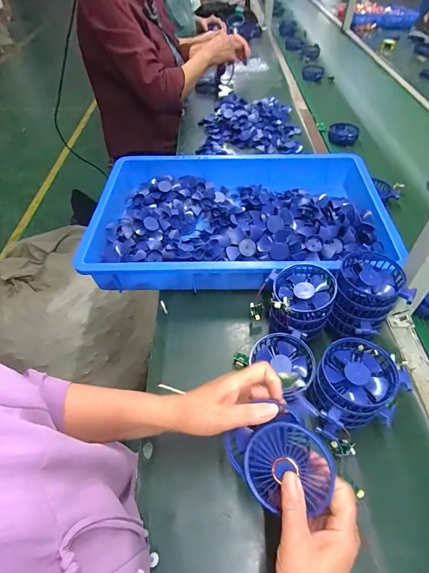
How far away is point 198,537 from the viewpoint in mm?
355

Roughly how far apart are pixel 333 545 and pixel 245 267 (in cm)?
37.9

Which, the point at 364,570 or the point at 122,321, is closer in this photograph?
the point at 364,570

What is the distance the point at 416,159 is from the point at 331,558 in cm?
144.6

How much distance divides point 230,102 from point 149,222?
23.27 inches

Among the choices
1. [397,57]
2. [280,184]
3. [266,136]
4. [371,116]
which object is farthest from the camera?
[397,57]

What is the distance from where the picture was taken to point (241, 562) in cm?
33.8

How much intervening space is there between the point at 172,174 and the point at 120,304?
42.4 cm

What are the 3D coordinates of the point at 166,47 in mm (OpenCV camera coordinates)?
(-149, -736, 1047)

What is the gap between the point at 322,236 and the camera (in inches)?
22.72

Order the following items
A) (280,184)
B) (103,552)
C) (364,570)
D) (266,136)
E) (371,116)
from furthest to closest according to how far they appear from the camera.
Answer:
(371,116), (266,136), (280,184), (364,570), (103,552)

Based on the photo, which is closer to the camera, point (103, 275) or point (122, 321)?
point (103, 275)

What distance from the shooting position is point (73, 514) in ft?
0.739

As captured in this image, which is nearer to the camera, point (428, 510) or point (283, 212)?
point (428, 510)

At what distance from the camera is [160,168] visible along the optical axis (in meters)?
0.777

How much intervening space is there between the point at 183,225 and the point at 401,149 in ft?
3.626

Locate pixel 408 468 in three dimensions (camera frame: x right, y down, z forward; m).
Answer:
(0.249, 0.234, 0.394)

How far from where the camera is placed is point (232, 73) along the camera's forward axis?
48.72 inches

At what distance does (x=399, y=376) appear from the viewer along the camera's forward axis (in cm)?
38.4

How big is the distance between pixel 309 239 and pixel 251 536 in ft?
1.465

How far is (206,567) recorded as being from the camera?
1.101ft

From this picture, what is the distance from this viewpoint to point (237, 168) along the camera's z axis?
2.552ft

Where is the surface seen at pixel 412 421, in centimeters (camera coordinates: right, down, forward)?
(27.4, 18.8, 42.9)
